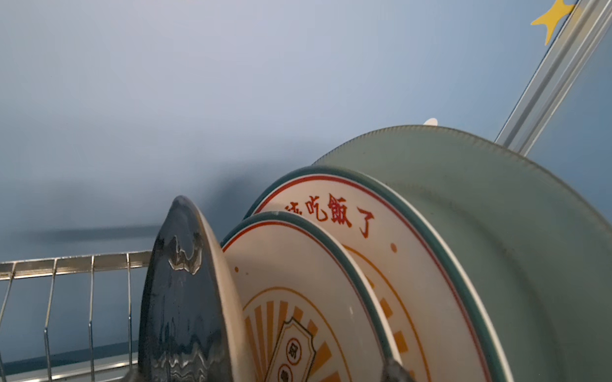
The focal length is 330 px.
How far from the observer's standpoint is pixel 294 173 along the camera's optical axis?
0.610ft

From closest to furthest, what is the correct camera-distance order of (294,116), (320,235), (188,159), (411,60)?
1. (320,235)
2. (188,159)
3. (294,116)
4. (411,60)

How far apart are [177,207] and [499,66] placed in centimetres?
45.4

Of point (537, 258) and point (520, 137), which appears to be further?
point (520, 137)

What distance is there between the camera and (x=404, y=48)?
0.37 meters

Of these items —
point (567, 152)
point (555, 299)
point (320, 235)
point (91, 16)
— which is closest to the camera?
point (555, 299)

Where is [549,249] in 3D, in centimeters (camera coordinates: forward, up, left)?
(11.4, -1.7, -7.4)

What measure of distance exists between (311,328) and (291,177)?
76 millimetres

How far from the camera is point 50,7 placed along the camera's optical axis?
207 millimetres

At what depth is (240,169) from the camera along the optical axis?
35.4 centimetres

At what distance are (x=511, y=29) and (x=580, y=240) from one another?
1.336 ft

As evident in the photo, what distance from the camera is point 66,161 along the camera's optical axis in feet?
0.86

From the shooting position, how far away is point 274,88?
1.056 feet

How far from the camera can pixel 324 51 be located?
32.7 cm

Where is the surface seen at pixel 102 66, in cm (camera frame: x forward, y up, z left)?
(24.0, 9.1, 16.1)

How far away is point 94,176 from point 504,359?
314 millimetres

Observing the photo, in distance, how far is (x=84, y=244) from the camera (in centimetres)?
31.3

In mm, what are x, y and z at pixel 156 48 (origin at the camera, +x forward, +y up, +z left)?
(253, 107, 122)

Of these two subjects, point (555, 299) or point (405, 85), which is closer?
point (555, 299)

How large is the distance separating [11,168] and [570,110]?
2.134ft

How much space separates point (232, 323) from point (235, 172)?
265mm

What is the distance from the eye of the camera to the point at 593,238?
107 millimetres

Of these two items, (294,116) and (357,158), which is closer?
(357,158)
